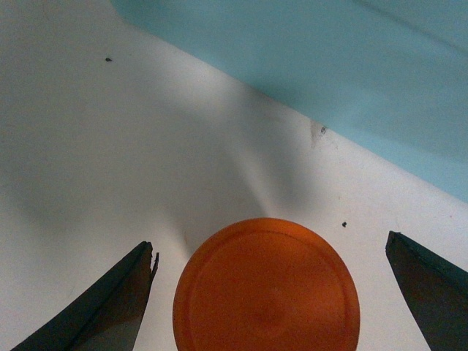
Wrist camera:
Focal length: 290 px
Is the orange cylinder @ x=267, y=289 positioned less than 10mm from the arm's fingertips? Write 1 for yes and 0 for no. 0
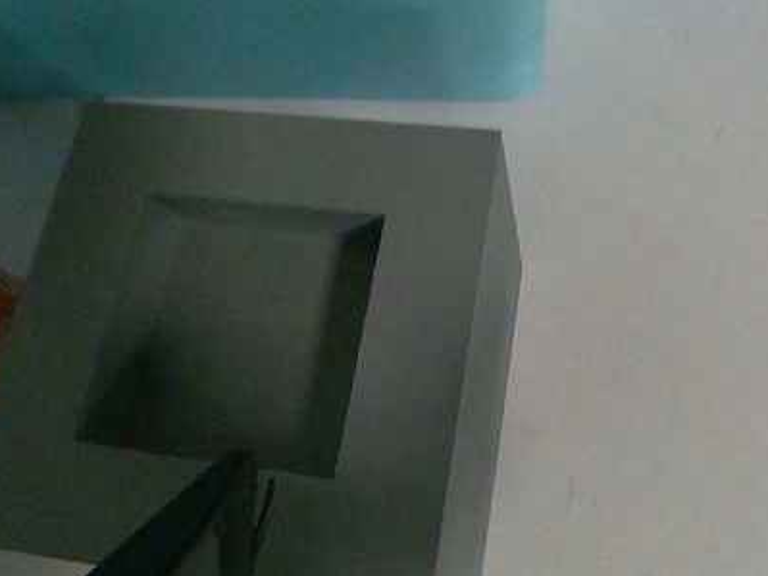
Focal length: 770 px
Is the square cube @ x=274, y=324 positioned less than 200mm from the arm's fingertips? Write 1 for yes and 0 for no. 1
